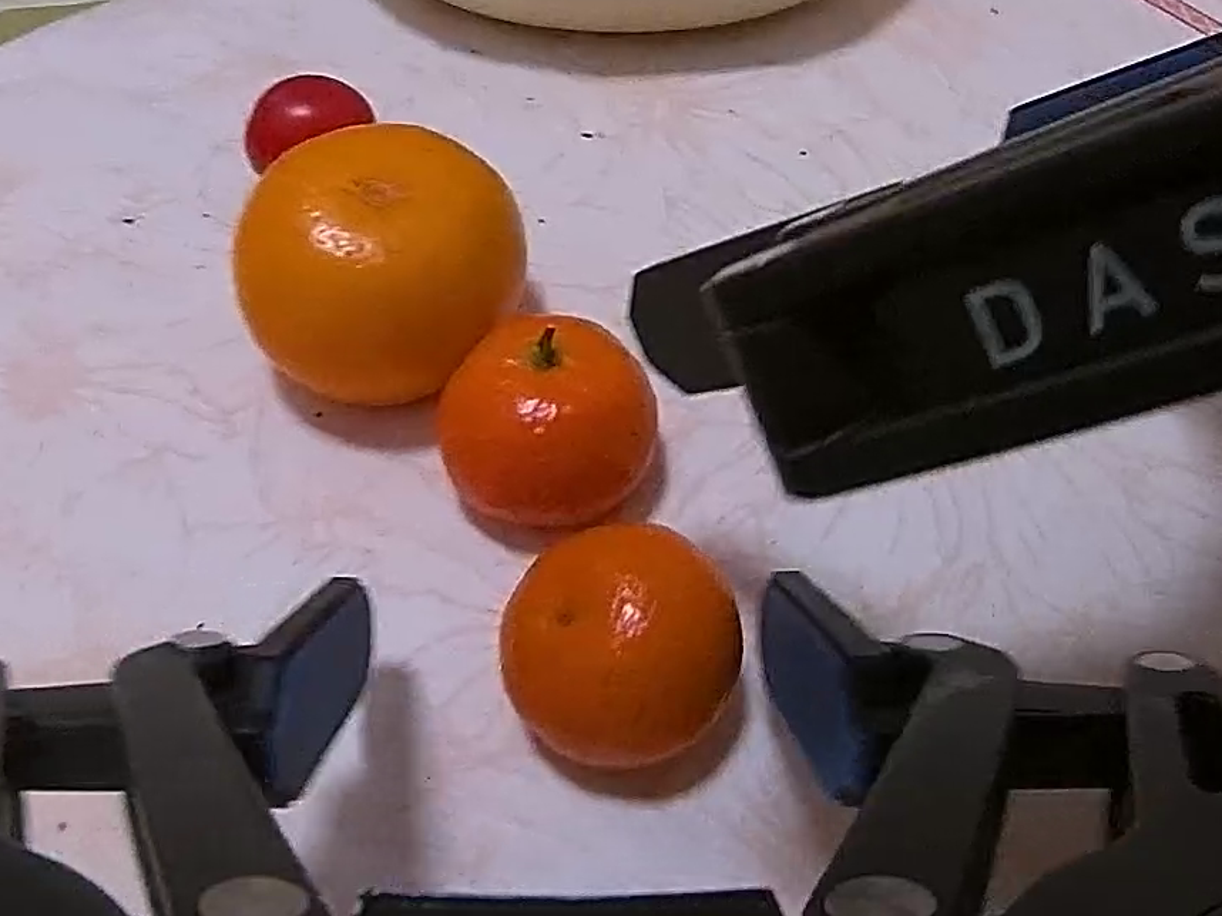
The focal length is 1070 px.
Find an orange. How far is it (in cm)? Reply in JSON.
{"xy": [382, 247], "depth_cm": 19.1}
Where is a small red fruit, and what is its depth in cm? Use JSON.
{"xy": [295, 111], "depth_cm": 25.3}
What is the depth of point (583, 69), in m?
0.303
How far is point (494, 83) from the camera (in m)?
0.300
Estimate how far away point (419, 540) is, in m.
0.194
